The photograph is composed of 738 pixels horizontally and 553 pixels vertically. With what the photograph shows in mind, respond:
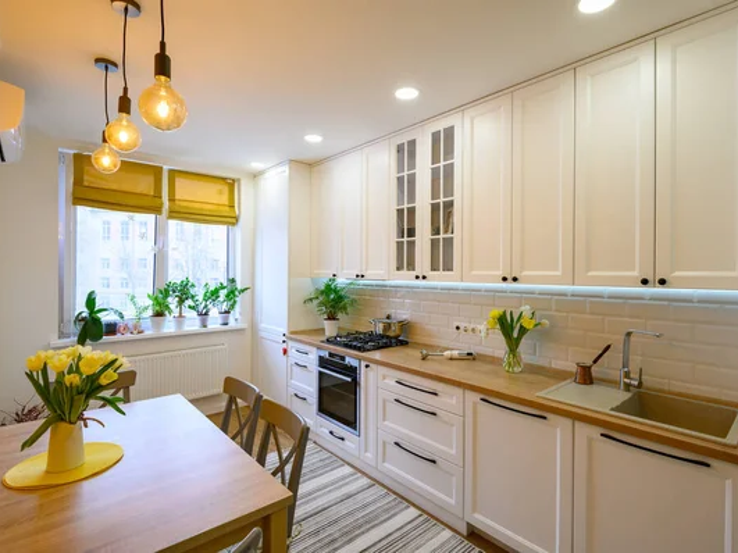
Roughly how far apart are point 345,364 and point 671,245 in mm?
2096

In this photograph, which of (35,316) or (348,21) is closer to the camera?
(348,21)

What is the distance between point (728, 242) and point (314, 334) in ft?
9.79

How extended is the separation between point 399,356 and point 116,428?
160 centimetres

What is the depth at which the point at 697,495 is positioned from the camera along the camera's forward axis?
1306 mm

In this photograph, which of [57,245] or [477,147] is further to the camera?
[57,245]

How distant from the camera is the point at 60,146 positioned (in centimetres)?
322

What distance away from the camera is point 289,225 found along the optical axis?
3.69m

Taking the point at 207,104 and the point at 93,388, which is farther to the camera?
the point at 207,104

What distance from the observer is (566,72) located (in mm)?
1912

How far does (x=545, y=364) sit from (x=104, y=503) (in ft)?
7.08

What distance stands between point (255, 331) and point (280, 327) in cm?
57

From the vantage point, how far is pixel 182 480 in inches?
51.3

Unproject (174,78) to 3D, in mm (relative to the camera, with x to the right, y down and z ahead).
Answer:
(-1041, -1065, 2120)

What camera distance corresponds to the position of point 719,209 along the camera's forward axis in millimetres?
1457

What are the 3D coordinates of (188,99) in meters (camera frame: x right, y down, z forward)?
(-1.09, -1.08, 2.39)

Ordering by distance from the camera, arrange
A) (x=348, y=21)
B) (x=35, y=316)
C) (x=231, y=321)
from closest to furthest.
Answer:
(x=348, y=21) → (x=35, y=316) → (x=231, y=321)

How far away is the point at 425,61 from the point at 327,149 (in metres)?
1.57

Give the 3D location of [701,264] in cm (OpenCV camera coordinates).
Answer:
(135, -5, 150)

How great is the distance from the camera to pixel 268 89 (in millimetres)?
2244

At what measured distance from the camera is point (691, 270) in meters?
1.52

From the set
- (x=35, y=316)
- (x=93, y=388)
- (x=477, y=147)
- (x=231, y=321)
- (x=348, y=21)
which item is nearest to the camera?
(x=93, y=388)

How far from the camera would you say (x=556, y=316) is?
2.23 meters
